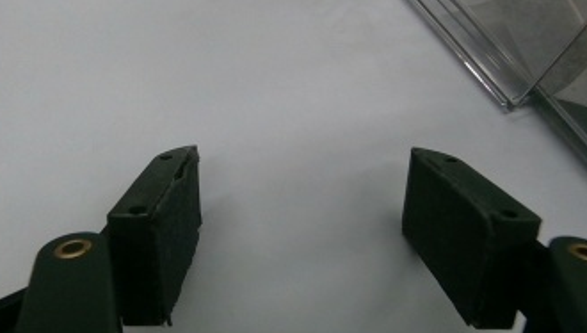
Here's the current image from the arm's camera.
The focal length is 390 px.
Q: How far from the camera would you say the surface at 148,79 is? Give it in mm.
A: 130mm
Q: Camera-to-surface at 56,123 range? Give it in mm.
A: 119mm
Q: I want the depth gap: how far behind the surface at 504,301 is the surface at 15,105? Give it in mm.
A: 50mm
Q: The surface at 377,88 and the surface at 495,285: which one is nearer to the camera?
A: The surface at 495,285
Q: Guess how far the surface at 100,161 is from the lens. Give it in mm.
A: 114mm
